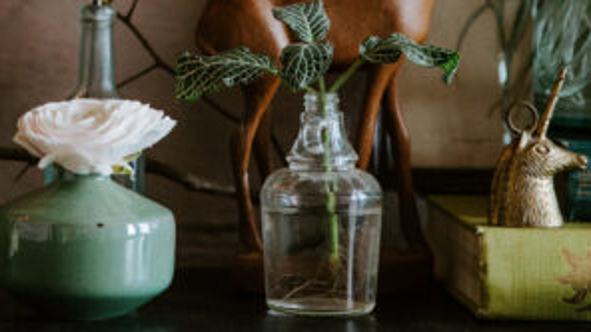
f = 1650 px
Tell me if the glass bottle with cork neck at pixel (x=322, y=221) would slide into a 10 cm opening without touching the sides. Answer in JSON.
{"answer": true}
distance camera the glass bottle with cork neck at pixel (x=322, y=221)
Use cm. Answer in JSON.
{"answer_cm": 101.3}
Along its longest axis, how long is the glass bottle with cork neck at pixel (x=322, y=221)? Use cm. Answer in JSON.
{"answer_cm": 13.4}
